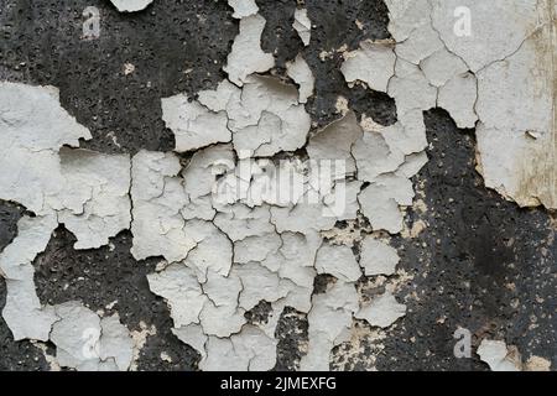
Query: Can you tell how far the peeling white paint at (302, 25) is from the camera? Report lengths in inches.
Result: Close to 44.5 inches.
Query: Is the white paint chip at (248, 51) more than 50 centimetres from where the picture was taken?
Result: yes
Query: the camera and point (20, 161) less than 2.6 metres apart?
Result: yes
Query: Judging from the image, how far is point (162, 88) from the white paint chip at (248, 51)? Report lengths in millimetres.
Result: Roughly 82 millimetres.
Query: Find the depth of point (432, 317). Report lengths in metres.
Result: About 1.137 metres from the camera.
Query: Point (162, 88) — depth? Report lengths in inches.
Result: I'd estimate 44.3 inches.
